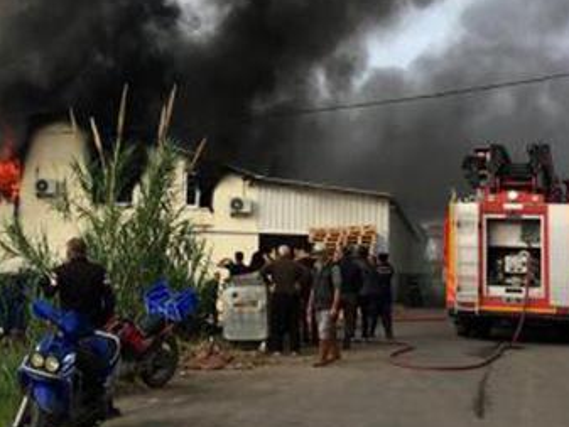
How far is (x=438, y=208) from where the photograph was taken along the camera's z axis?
40167 mm

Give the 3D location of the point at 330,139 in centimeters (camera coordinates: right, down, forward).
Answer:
(149, -244, 3773)

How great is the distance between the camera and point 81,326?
8.26m

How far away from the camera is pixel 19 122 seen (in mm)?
29457

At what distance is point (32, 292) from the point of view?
432 inches

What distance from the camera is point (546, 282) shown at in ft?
61.7

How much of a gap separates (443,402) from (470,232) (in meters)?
8.80

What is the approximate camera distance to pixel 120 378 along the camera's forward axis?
1076 centimetres

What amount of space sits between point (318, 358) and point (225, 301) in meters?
1.50

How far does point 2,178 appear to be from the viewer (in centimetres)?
3046

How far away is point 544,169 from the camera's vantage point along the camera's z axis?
798 inches

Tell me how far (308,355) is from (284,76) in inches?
715

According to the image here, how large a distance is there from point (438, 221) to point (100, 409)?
29.9m

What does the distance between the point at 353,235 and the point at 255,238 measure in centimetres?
323

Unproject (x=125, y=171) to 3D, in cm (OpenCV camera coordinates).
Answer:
(-167, -44, 1203)

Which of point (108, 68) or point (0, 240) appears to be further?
point (108, 68)

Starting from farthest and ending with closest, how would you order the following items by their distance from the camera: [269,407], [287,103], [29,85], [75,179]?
[287,103]
[29,85]
[75,179]
[269,407]

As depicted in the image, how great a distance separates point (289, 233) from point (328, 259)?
1666 cm

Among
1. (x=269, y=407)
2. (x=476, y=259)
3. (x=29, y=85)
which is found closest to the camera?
(x=269, y=407)

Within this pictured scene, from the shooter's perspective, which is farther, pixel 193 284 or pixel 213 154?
pixel 213 154

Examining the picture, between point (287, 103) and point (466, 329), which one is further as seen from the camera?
point (287, 103)

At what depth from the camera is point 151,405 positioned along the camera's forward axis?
10.1 metres

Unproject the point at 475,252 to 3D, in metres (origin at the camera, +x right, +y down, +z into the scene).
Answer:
(3.12, 0.63, 19.18)
